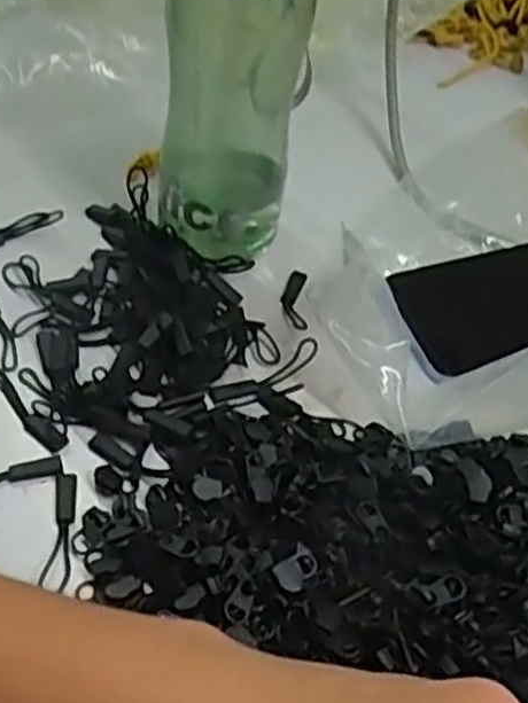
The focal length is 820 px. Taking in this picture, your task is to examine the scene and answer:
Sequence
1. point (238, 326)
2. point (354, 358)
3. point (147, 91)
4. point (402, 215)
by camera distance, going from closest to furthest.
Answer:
point (354, 358) → point (238, 326) → point (402, 215) → point (147, 91)

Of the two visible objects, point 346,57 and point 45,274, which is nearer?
point 45,274

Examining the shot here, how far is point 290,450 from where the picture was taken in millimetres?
384

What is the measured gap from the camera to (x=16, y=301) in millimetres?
436

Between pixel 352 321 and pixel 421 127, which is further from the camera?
pixel 421 127

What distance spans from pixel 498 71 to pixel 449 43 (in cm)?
5.0

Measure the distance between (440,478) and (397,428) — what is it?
3.2cm

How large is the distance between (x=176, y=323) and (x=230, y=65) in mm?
139

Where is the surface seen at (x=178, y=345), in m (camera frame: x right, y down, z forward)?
(-0.043, -0.003, 0.407)

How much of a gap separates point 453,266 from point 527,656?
0.767ft

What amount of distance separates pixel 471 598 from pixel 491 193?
10.85 inches

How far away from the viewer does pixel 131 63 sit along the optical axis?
0.580m

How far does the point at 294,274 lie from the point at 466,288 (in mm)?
104

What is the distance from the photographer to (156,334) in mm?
409

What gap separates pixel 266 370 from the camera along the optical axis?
0.424m

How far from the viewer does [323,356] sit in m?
0.423

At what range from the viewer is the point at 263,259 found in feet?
1.565

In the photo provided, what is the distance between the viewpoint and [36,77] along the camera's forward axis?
1.787ft

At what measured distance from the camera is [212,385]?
41.0cm

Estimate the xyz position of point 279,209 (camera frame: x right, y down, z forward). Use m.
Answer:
(0.009, -0.084, 0.484)

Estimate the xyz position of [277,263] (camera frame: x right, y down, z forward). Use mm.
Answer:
(7, -51, 478)

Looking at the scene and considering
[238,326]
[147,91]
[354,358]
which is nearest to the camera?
[354,358]

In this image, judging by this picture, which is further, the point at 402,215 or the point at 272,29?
the point at 402,215
